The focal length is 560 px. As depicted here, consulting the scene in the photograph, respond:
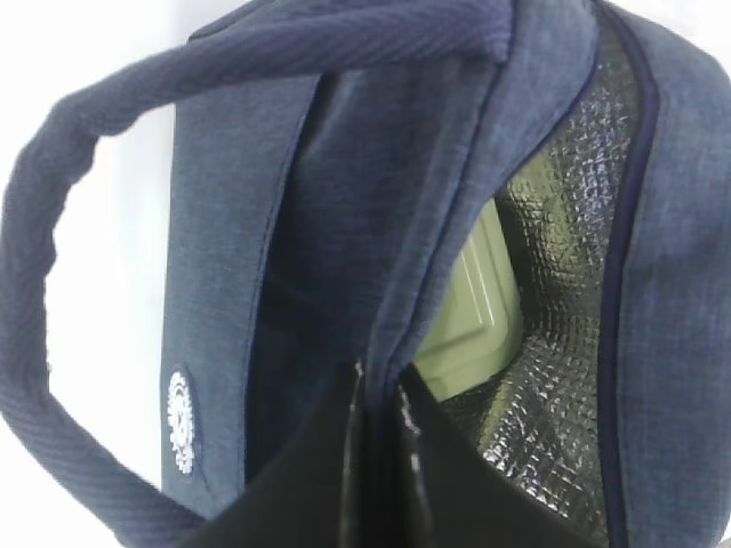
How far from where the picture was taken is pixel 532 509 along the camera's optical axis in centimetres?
6.9

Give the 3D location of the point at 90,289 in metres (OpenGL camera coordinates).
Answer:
(-0.132, -0.016, -0.272)

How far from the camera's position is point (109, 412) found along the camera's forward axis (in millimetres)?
274

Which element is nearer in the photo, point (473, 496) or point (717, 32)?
point (473, 496)

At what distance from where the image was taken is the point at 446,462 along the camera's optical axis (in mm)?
79

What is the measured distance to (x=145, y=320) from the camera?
0.284m

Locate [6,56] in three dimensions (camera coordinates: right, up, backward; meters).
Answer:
(-0.164, 0.091, -0.258)

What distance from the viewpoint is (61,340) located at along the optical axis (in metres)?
0.266

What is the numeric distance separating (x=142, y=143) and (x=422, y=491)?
258 millimetres

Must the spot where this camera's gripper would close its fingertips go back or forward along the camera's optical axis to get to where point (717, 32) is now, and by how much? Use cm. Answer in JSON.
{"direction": "forward", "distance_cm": 39.7}

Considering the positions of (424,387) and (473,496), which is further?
(424,387)

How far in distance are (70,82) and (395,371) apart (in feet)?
0.803

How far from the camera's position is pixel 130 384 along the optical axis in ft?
0.918

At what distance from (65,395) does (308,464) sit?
231 mm

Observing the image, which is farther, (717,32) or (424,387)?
(717,32)

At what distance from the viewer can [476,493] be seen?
2.82 inches

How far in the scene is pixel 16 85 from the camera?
0.853 feet

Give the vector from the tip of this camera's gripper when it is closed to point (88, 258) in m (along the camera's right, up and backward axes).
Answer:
(-0.136, 0.030, -0.152)

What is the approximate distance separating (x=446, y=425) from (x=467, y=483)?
1.6cm

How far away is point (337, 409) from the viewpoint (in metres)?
0.095

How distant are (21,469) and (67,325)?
0.067 m

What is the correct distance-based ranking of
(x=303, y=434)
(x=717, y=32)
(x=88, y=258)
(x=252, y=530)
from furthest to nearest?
(x=717, y=32) > (x=88, y=258) > (x=303, y=434) > (x=252, y=530)

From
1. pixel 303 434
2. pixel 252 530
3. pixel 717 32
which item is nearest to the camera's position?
pixel 252 530

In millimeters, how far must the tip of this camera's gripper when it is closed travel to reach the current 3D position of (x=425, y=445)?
36

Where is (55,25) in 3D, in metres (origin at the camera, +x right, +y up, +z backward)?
(-0.147, 0.109, -0.268)
